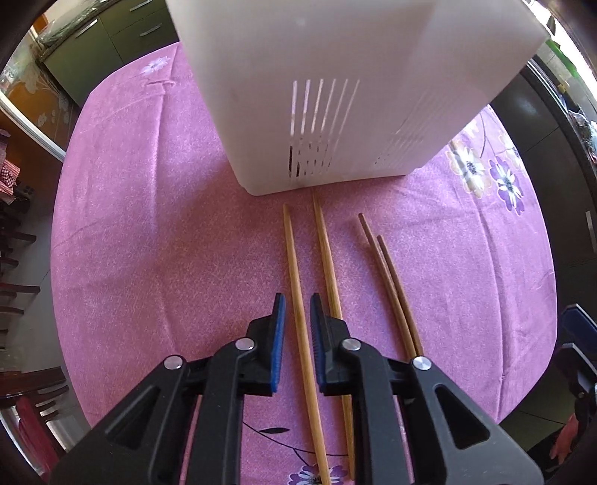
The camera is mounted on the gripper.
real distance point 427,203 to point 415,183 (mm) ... 19
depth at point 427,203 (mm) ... 158
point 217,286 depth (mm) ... 139
